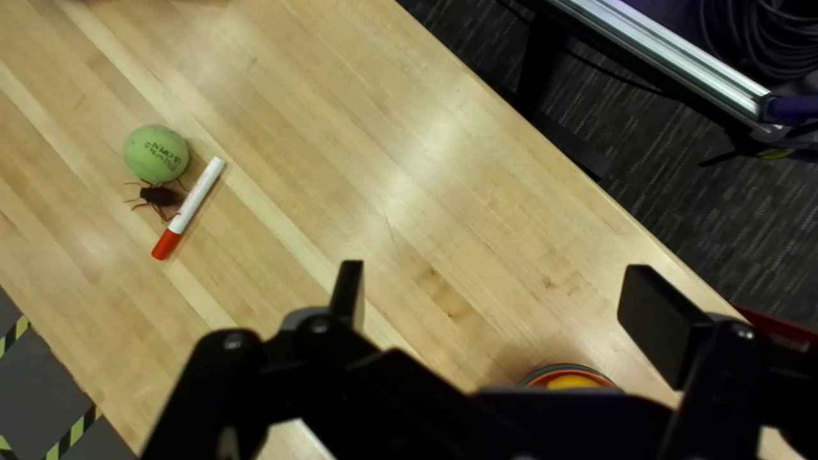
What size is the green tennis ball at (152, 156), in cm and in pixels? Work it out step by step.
Actual size: about 6.2 cm
Edge pixels: (135, 174), (176, 133)
Apparent size = sqrt((176 - 135)^2 + (174 - 133)^2) = 58 px
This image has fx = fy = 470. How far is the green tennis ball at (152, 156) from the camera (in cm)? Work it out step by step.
Distance = focal length * actual size / apparent size = 470 * 6.2 / 58 = 50.2 cm
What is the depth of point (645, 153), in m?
1.40
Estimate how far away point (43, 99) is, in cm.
59.2
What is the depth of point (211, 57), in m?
0.56
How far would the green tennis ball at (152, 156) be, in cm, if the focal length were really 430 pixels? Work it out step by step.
Distance = focal length * actual size / apparent size = 430 * 6.2 / 58 = 46.0 cm
